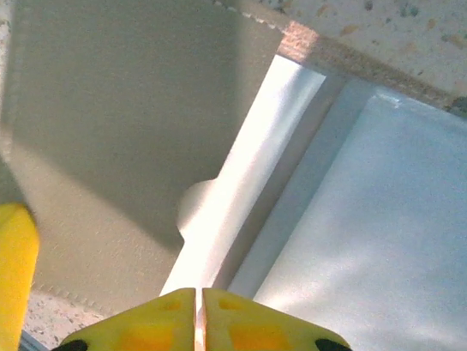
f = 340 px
A point one quarter of the way from the notch located at [194, 202] toward the pale pockets located at [364, 220] lies on which side of the notch located at [194, 202], left or right? Return JSON. -> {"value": "right"}
Sweeping across the image from its left edge, which of the pale pockets located at [364, 220] or the notch located at [194, 202] would the gripper draw level with first? Return JSON. -> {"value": "the notch"}
